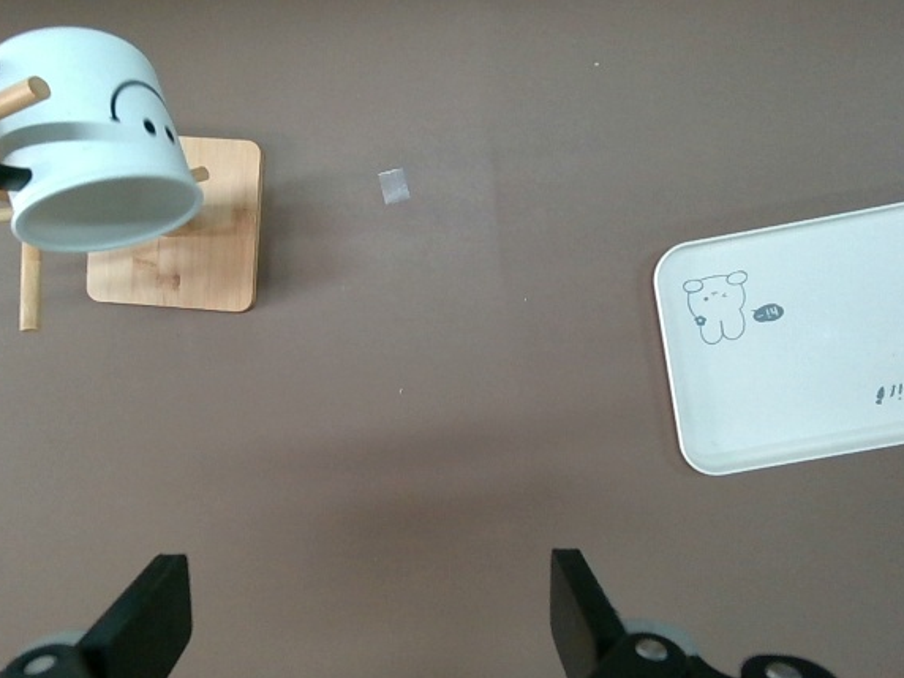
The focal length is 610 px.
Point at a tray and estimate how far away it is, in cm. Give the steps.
Position in the image: (789, 320)
Edge pixels: (780, 226), (818, 458)
Size in pixels = sqrt((818 - 780)^2 + (458 - 226)^2) = 235 px
Actual size ≈ 22.0 cm
Depth = focal length * actual size / size in pixels = 610 * 22.0 / 235 = 57.1 cm
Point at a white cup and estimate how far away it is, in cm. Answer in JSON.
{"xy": [94, 169], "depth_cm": 29.5}
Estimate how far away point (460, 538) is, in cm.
58.8
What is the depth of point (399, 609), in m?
0.594
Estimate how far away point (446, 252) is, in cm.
57.3
